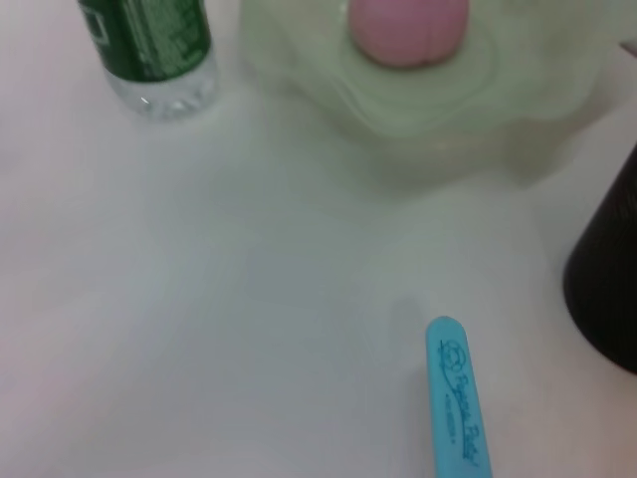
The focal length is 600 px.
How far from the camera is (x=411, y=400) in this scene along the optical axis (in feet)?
0.802

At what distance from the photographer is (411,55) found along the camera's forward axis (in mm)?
326

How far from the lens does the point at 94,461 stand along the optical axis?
0.235 meters

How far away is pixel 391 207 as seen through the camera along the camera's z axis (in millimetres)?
296

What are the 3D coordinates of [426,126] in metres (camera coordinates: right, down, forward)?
(0.054, -0.060, 0.320)

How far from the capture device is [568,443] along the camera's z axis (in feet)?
0.770

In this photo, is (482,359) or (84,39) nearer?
(482,359)

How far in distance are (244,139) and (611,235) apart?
18.5cm

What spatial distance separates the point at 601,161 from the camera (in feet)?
1.014

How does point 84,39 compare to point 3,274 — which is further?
point 84,39

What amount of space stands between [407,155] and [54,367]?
0.635 ft

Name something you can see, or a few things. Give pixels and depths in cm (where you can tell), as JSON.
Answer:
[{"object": "light blue scissors", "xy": [460, 403]}, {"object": "bottle", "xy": [150, 45], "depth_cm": 28.3}, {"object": "pale green fruit plate", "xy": [438, 111]}, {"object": "peach", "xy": [408, 24], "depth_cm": 31.5}]

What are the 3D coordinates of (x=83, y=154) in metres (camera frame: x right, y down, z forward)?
(-0.127, -0.045, 0.318)

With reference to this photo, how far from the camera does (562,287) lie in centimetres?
27.1

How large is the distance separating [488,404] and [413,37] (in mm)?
190

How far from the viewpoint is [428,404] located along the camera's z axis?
9.59 inches

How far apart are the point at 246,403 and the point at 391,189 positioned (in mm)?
126

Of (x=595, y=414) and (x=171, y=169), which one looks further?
(x=171, y=169)
